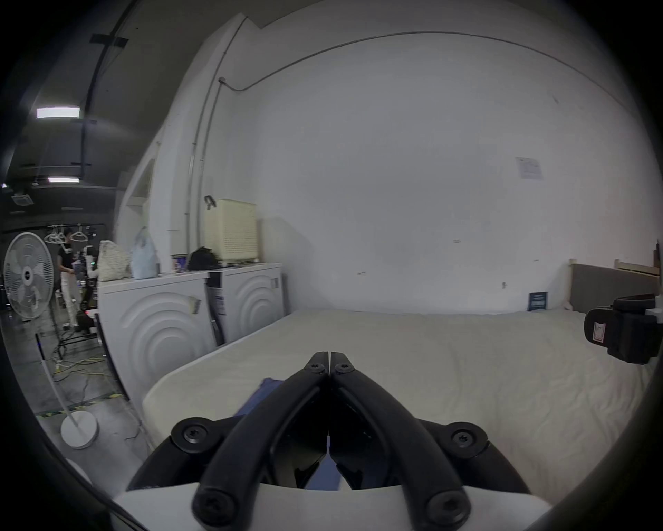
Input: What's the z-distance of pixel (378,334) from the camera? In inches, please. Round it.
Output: Around 35 inches.
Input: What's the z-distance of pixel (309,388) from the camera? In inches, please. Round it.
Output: Around 3 inches.
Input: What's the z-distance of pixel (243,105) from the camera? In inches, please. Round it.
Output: Around 68 inches.
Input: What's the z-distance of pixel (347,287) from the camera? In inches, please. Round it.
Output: Around 55 inches.
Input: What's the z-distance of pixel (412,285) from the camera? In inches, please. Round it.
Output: Around 48 inches.
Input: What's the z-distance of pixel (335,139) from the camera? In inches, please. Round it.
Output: Around 53 inches.
